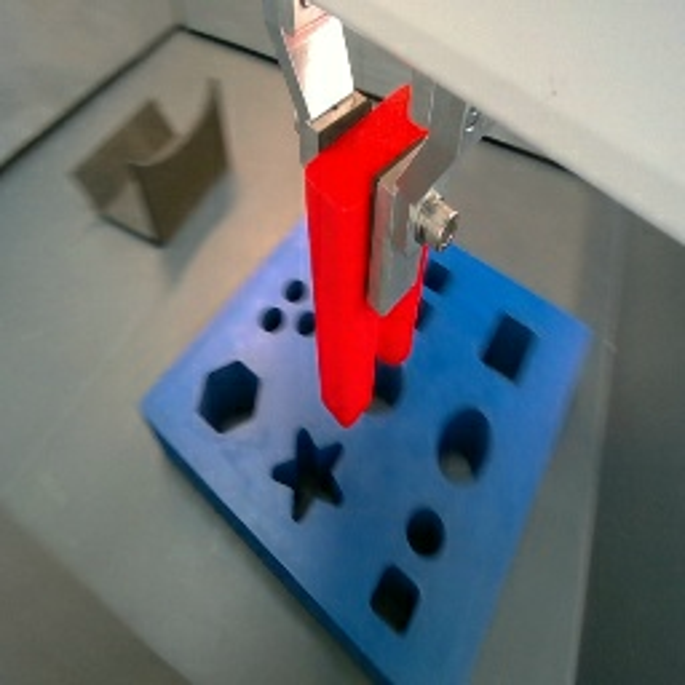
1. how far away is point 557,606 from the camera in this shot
approximately 26.5 cm
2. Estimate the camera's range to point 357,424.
approximately 27.0 cm
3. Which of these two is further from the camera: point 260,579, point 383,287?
point 260,579
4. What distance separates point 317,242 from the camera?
approximately 13.2 cm
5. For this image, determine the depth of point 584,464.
approximately 30.9 cm
